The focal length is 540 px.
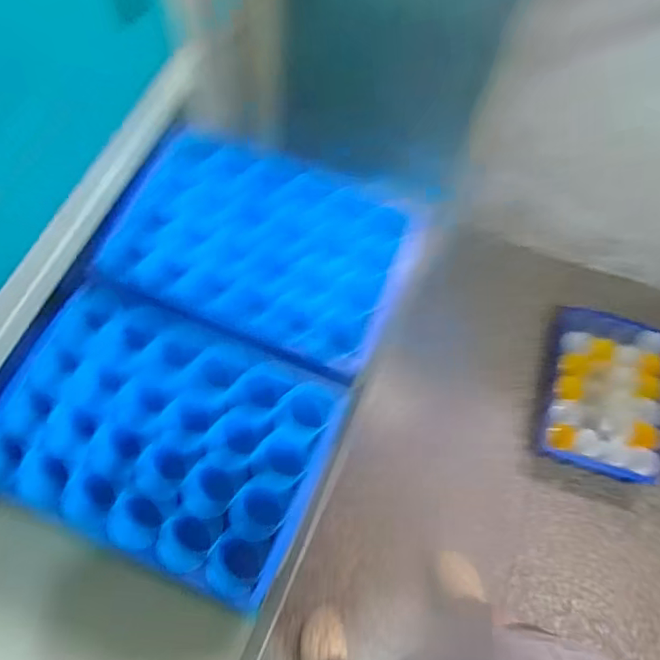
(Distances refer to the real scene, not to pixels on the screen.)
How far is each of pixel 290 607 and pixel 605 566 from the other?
2.427ft

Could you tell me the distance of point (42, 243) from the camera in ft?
2.120

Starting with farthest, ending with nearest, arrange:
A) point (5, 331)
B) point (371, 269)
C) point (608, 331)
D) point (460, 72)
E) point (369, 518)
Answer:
point (608, 331) → point (369, 518) → point (460, 72) → point (371, 269) → point (5, 331)

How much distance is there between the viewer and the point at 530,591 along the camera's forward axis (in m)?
1.269

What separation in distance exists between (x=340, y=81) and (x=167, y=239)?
2.031 feet

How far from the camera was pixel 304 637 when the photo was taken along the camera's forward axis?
3.770 ft

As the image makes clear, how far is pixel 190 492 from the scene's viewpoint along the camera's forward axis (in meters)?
0.625

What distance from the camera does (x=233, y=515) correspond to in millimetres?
617

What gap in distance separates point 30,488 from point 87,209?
0.358 m

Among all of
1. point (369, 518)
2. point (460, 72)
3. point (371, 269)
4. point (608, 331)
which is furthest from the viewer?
point (608, 331)

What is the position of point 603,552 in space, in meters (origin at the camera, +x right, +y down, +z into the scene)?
(0.639, 0.524, 1.259)

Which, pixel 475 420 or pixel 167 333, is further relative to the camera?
pixel 475 420

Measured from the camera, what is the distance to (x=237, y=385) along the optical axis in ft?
2.241

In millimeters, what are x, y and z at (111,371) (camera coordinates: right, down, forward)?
(-283, 54, 678)

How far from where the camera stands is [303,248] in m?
0.766

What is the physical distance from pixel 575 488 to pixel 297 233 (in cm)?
98.3

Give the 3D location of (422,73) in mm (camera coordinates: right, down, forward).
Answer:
(182, -511, 1104)

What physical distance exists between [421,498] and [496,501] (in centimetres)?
18.8

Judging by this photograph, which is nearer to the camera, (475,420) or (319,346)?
(319,346)

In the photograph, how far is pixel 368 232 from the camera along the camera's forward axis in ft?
2.504

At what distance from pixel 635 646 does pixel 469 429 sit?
58.5cm

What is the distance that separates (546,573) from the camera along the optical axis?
1.277m

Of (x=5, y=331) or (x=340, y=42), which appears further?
(x=340, y=42)
